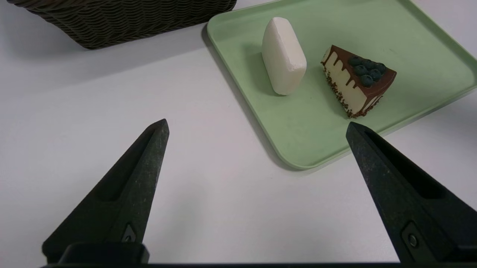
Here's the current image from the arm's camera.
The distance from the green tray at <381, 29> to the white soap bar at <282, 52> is 24.7 cm.
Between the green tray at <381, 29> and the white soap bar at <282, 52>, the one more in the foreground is the white soap bar.
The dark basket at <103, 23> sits 28.8 cm from the camera.
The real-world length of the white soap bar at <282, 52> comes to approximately 9.3 cm.
